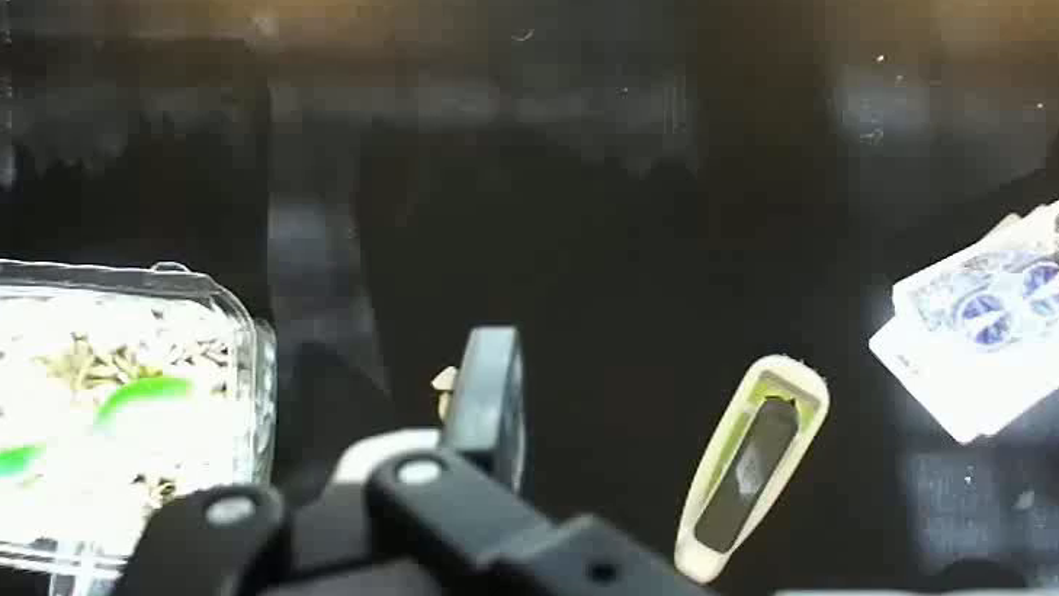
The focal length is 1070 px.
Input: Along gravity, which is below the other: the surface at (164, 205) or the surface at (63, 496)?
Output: The surface at (164, 205).
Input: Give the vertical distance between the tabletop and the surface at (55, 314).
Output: Around 3.9 cm.
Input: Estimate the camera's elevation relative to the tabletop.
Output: Around 50.1 cm.
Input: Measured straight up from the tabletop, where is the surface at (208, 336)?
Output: Around 4.4 cm.
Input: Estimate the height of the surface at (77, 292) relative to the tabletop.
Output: Around 4.9 cm.
